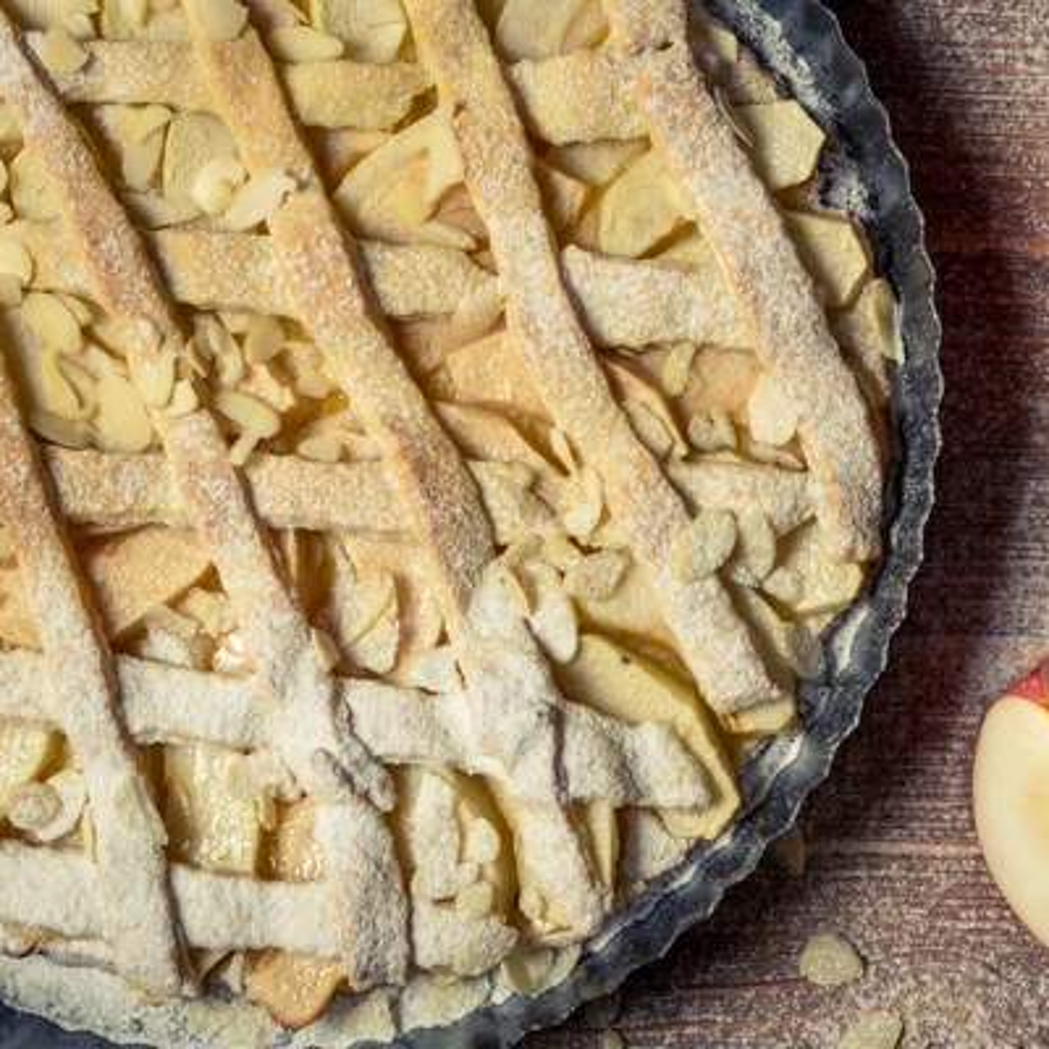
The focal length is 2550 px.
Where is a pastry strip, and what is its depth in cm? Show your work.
Pixel: (415, 473)
Endpoints: (195, 1), (596, 921)
Apparent size = √((596 − 195)² + (921 − 1)²) = 1004 px
Physical size ≈ 21.3 cm
Depth = focal length × physical size ÷ apparent size = 2550 × 21.3 ÷ 1004 = 54.1 cm
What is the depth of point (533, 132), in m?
0.55
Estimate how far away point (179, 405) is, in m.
0.54
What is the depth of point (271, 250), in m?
0.54
